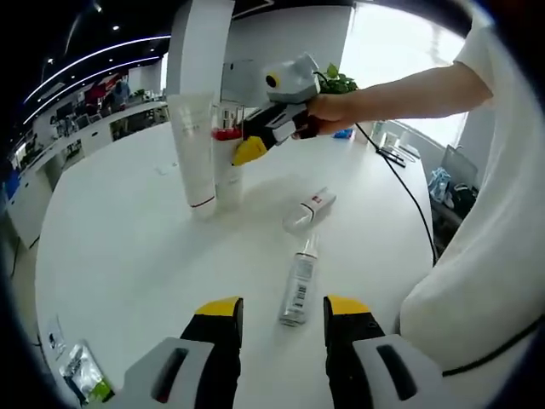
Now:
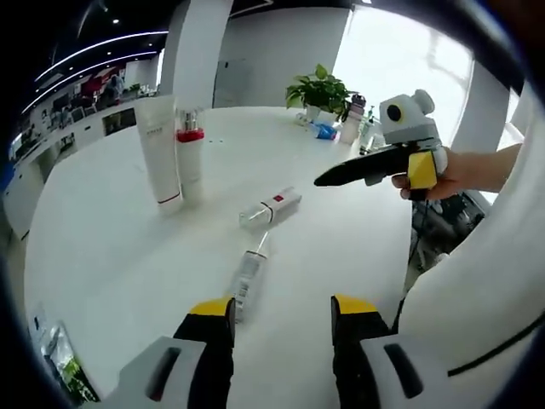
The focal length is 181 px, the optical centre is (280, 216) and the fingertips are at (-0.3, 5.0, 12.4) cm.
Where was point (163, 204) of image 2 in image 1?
[197, 207]
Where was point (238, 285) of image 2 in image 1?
[295, 288]
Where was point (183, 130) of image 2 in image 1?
[221, 128]
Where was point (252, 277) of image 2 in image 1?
[308, 278]
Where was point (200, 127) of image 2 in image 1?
[238, 125]
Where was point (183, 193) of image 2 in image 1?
[218, 196]
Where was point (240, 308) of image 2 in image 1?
[300, 310]
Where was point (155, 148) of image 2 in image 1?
[190, 147]
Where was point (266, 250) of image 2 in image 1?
[315, 251]
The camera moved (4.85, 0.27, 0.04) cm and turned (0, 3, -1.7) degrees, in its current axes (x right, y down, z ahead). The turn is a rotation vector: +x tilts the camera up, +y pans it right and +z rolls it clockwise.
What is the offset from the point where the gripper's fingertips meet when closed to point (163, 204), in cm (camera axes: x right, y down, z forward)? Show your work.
In image 1: (197, 207)
Lens distortion: too large to triangulate
Estimated depth ≈ 24.0 cm
Right of the camera ≈ -18.3 cm
Down from the camera ≈ -1.9 cm
From the fingertips = (right, down, depth) - fingertips = (-18.3, -1.9, 24.0) - (-0.3, 5.0, 12.4) = (-18.0, -6.9, 11.6) cm
Between the fingers? no
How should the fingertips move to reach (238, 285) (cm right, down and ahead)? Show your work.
In image 1: (295, 288)
Lens distortion: too large to triangulate
Estimated depth ≈ 17.5 cm
Right of the camera ≈ -4.4 cm
Down from the camera ≈ 7.2 cm
From the fingertips = (right, down, depth) - fingertips = (-4.4, 7.2, 17.5) - (-0.3, 5.0, 12.4) = (-4.1, 2.2, 5.1) cm
Between the fingers? no
